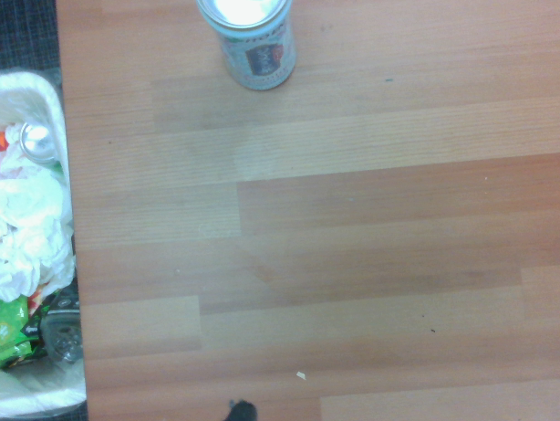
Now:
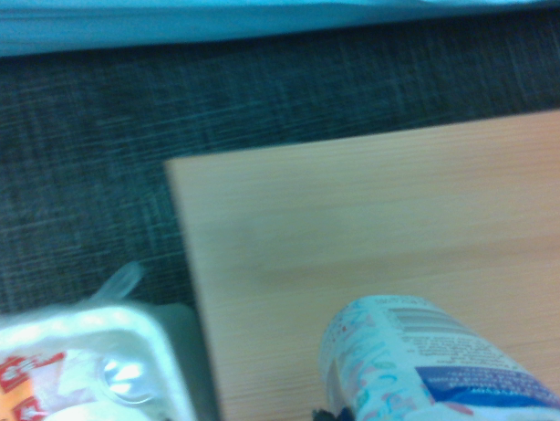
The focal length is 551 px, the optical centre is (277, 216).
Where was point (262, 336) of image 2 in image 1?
[93, 56]
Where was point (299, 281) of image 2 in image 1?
[119, 21]
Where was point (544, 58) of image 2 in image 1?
out of view
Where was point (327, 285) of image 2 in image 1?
[137, 24]
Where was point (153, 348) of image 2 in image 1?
[49, 103]
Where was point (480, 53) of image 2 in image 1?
out of view
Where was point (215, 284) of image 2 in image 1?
[63, 20]
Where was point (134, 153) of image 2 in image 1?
hidden
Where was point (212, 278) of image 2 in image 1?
[62, 16]
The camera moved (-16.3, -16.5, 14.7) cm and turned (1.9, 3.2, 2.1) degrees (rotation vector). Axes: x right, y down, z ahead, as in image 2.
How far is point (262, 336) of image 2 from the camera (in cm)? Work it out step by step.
Same point in image 1: (93, 56)
Lens distortion: small
With the camera's turn undone = (93, 56) rotated by (-1.9, -3.2, -2.1) degrees = (54, 80)
Disparity in y = 80 - 336 = -256 px
Pixels from centre = 80 - 216 = -136 px
Depth = (focal length * move down - pixels from centre * move ahead) / disparity = (551 * (-16.5) - (-136) * 14.7) / (-256) = (-9091.5 - (-1999.2)) / (-256) = -7092.3 / (-256) = 27.7 cm
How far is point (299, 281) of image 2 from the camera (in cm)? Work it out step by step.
Same point in image 1: (119, 21)
Lens distortion: small
With the camera's turn undone = (119, 21) rotated by (-1.9, -3.2, -2.1) degrees = (80, 45)
Disparity in y = 45 - 281 = -236 px
Pixels from centre = 45 - 216 = -171 px
Depth = (focal length * move down - pixels from centre * move ahead) / disparity = (551 * (-16.5) - (-171) * 14.7) / (-236) = (-9091.5 - (-2513.7)) / (-236) = -6577.8 / (-236) = 27.9 cm
